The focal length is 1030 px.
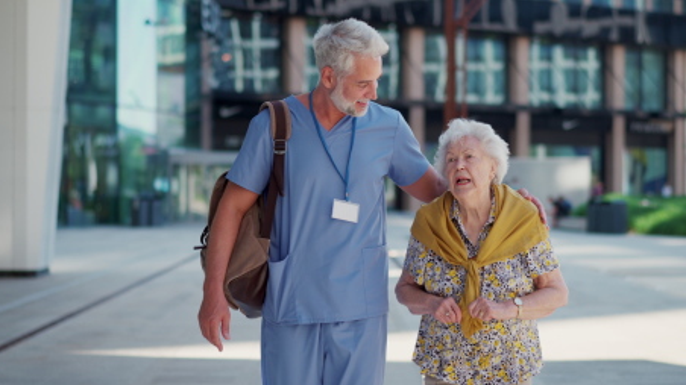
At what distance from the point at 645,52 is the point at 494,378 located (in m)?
53.4

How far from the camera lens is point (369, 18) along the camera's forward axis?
155ft

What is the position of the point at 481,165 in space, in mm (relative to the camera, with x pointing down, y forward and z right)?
(-93, 3570, 484)

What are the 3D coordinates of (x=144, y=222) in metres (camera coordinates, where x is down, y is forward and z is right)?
(1.02, 35.66, -6.84)

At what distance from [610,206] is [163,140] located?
667 inches

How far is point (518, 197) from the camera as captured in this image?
3611mm

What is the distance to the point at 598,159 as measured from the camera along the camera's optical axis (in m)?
54.1

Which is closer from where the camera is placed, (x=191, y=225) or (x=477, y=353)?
(x=477, y=353)

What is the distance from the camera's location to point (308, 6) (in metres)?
46.8

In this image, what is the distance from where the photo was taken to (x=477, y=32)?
5018cm

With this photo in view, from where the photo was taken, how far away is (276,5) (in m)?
46.3

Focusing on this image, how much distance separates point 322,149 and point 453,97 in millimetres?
21244

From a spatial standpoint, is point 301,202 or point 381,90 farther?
point 381,90

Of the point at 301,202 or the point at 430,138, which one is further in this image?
the point at 430,138

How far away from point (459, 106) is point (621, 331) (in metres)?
39.7

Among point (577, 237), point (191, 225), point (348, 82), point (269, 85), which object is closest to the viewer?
point (348, 82)

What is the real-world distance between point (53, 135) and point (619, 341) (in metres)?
9.64

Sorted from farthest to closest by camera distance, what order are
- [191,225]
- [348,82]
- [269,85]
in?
1. [269,85]
2. [191,225]
3. [348,82]

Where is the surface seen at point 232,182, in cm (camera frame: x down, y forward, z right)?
(-3, 357, -38)

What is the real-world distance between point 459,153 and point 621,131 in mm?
51502

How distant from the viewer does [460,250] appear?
3531 mm

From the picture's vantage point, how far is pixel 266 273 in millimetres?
3593

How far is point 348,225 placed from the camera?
11.6 feet
